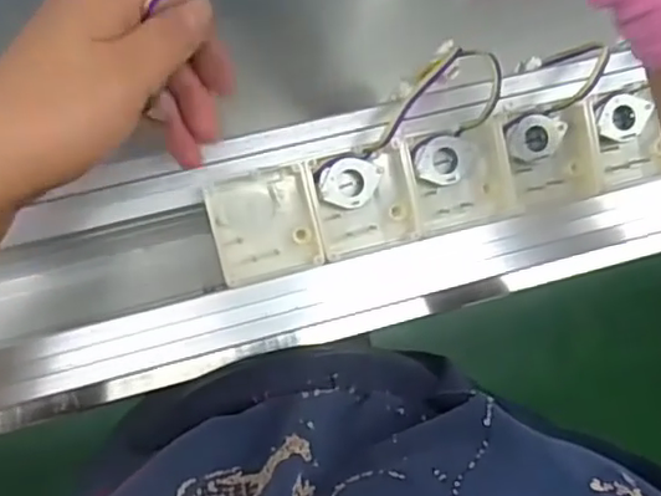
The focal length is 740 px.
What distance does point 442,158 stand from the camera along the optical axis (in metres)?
0.379

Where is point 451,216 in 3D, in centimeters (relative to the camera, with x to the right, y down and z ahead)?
(6.4, -1.5, 38.7)

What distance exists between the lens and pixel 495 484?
0.789 feet

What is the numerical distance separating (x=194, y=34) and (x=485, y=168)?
0.174 meters

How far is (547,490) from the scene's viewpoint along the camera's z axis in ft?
0.772

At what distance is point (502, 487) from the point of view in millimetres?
239

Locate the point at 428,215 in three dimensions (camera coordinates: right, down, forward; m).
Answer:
(0.051, -0.016, 0.385)

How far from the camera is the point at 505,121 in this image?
37.8cm

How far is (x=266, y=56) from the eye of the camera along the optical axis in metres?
0.706

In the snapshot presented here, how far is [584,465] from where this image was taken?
24.9 cm

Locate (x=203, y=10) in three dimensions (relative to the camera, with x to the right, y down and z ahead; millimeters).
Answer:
(-48, -90, 291)

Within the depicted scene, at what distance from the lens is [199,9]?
0.291 meters

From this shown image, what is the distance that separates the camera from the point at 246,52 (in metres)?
0.693
